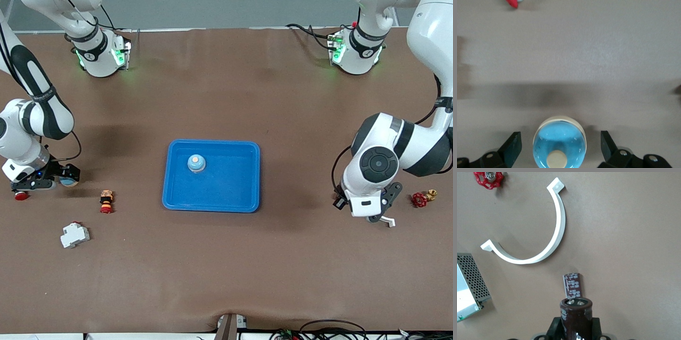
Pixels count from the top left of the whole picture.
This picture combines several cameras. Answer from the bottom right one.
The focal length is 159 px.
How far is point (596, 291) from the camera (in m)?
0.292
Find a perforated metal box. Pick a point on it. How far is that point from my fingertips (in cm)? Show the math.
Where the fingertips would meet: at (576, 332), depth ≈ 16.4 cm
Perforated metal box: at (468, 285), depth ≈ 30.6 cm
Forward = object depth - fingertip depth = 30.6 - 16.4 = 14.2 cm
Right of the fingertips ≈ -21.9 cm
Down from the fingertips ≈ -3.6 cm
Straight-line distance = sqrt(forward^2 + right^2 + down^2) = sqrt(14.2^2 + (-21.9)^2 + (-3.6)^2) = 26.3 cm
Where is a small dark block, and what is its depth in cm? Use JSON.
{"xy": [574, 286], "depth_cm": 27.2}
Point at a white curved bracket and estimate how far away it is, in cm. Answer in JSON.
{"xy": [546, 251], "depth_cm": 27.9}
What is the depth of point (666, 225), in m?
0.258
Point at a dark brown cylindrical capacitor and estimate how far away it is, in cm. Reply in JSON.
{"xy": [577, 330], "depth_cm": 13.9}
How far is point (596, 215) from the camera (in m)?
0.280
